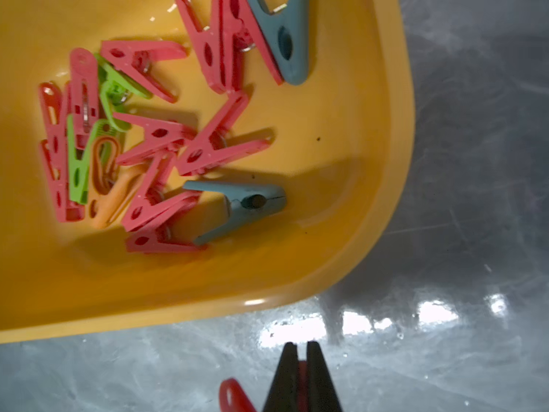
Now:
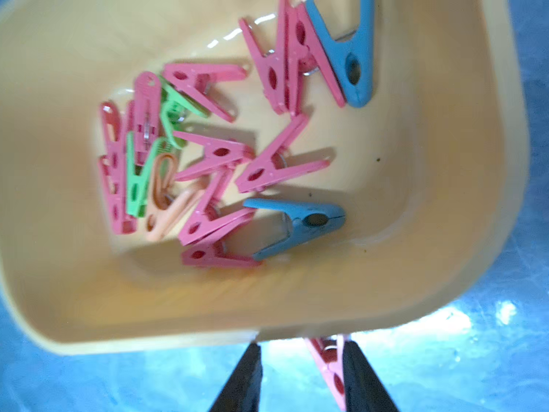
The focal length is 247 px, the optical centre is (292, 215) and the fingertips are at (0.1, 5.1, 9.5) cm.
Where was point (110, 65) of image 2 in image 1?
[48, 44]
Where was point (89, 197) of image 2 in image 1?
[32, 185]
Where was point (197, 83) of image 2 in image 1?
[135, 61]
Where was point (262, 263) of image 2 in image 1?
[207, 247]
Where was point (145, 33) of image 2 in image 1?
[81, 10]
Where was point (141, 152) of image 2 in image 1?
[80, 134]
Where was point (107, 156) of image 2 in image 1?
[48, 140]
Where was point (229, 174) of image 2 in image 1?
[172, 157]
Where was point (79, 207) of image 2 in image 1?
[19, 195]
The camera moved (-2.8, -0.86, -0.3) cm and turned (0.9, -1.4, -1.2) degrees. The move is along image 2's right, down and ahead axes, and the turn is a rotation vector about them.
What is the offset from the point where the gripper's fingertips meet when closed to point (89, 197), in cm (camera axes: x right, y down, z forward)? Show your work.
Match in image 1: (32, 185)
Lens distortion: small
With the camera's turn undone = (32, 185) rotated by (-0.9, 1.4, 1.2) degrees = (46, 184)
Parallax in x = 46 - 89 = -43 px
Pixels from centre = 46 - 292 = -246 px
Depth = (focal length · move right - pixels from centre · move ahead) / parallax = (247 · (-2.8) - (-246) · (-0.3)) / (-43) = (-691.6 - 73.8) / (-43) = -765.4 / (-43) = 17.8 cm
Right of the camera = (x - centre x) · depth / focal length = (89 - 292) · 17.8 / 247 = -14.6 cm
Down from the camera = (y - centre y) · depth / focal length = (197 - 215) · 17.8 / 247 = -1.3 cm
Offset = (right, down, depth) - fingertips = (-14.6, -1.3, 17.8) - (0.1, 5.1, 9.5) = (-14.7, -6.4, 8.3) cm
Is that point where the fingertips would close? no
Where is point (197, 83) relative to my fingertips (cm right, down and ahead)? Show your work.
Match in image 1: (135, 61)
Lens distortion: small
With the camera's turn undone = (135, 61) rotated by (-0.9, 1.4, 1.2) degrees = (148, 65)
Parallax in x = 148 - 197 = -49 px
Pixels from centre = 148 - 292 = -144 px
Depth = (focal length · move right - pixels from centre · move ahead) / parallax = (247 · (-2.8) - (-144) · (-0.3)) / (-49) = (-691.6 - 43.2) / (-49) = -734.8 / (-49) = 15.0 cm
Right of the camera ≈ -5.8 cm
Down from the camera ≈ -7.5 cm
Offset = (right, down, depth) - fingertips = (-5.8, -7.5, 15.0) - (0.1, 5.1, 9.5) = (-5.9, -12.6, 5.5) cm
Is that point where the fingertips would close? no
